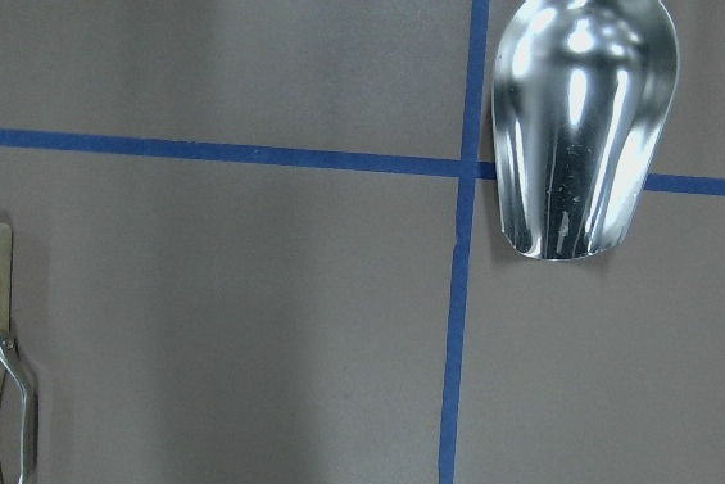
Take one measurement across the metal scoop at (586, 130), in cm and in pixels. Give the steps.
Real size ~ 9.0 cm
Edge pixels: (493, 130), (662, 130)
Size in the image = 662 - 493 = 169 px
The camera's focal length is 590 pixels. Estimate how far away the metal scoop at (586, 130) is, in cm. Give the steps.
Distance from the camera = focal length * real size / size in the image = 590 * 9.0 / 169 = 31.4 cm
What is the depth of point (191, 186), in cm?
34.3
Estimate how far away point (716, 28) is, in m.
0.35
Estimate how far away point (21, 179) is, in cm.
33.9
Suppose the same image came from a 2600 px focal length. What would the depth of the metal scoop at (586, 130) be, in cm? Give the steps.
Distance from the camera = focal length * real size / size in the image = 2600 * 9.0 / 169 = 138.5 cm
